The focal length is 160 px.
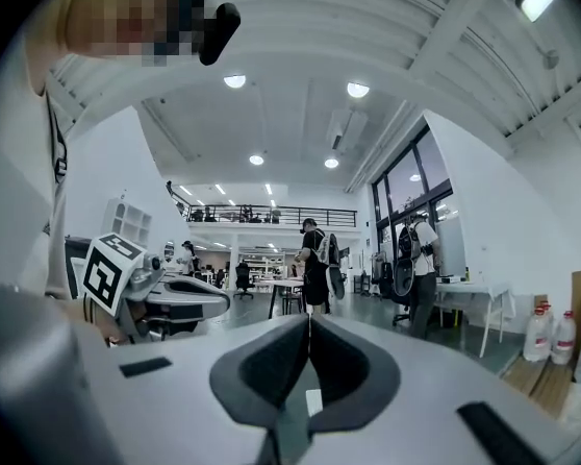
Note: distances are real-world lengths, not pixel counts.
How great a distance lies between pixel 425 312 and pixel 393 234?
3.769 m

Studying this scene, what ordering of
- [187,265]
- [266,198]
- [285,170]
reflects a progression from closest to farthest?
[187,265]
[285,170]
[266,198]

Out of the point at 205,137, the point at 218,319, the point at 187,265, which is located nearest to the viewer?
the point at 218,319

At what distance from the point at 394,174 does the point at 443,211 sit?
255.9 centimetres

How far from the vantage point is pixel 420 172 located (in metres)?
3.331

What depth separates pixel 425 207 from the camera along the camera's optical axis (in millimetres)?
3175

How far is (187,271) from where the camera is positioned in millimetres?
3809

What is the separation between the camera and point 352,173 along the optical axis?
22.293ft

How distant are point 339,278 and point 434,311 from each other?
2.138 meters

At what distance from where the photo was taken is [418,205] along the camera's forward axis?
340.5 cm

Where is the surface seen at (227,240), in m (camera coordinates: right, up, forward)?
(-3.130, -0.373, 7.654)

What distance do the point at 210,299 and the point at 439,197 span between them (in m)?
4.469

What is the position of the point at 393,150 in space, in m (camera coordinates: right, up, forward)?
(3.199, 2.665, 4.101)

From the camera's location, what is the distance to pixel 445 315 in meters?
1.674

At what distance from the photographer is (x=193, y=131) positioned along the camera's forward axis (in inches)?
210.41

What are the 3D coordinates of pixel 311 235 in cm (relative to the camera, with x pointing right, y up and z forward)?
(30.0, -3.6, 221.2)

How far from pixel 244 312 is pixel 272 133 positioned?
19.525 feet

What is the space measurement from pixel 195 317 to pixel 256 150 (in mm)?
7228

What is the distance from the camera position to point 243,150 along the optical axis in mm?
6332

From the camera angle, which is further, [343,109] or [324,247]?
[343,109]

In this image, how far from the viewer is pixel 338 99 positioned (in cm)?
384.2

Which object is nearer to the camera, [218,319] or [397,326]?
[397,326]

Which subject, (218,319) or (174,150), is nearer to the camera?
(218,319)
